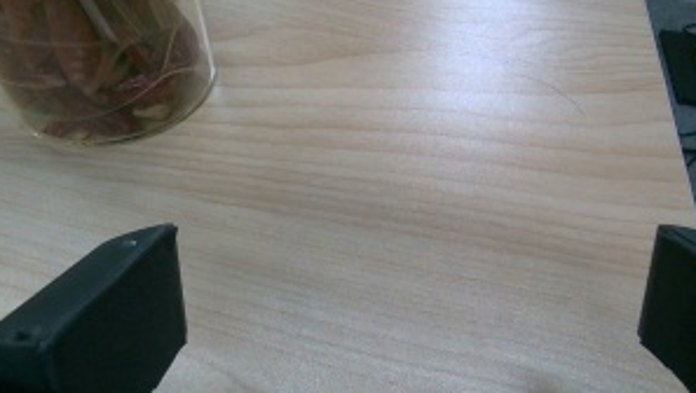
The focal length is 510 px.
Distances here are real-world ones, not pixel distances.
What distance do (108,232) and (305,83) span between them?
0.259ft

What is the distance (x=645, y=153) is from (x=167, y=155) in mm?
147

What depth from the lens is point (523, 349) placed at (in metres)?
0.115

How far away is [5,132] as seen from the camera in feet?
0.519

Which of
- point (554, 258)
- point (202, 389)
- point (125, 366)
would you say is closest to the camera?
point (125, 366)

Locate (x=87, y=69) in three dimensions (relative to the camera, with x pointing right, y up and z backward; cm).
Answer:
(-6.8, 3.3, -13.6)

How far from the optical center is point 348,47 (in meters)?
0.189

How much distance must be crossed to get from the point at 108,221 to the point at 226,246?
3.3cm

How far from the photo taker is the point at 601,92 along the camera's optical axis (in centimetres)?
17.5

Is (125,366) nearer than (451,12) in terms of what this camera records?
Yes

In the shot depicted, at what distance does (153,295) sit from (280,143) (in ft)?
0.275

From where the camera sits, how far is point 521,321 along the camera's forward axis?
0.120m

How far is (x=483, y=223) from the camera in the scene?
13.8cm

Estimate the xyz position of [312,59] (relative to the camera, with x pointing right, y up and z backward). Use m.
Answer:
(-0.012, 0.049, -0.183)

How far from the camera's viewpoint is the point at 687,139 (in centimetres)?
112.8

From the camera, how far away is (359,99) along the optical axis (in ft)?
0.557

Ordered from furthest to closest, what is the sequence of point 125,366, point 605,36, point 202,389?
point 605,36
point 202,389
point 125,366

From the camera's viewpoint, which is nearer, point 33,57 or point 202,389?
point 202,389

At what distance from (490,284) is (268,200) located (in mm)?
64

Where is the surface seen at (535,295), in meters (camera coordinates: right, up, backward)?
(0.047, -0.025, -0.124)

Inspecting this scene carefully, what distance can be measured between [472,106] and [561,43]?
5.5cm

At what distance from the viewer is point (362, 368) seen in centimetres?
11.2

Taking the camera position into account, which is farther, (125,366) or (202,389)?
(202,389)
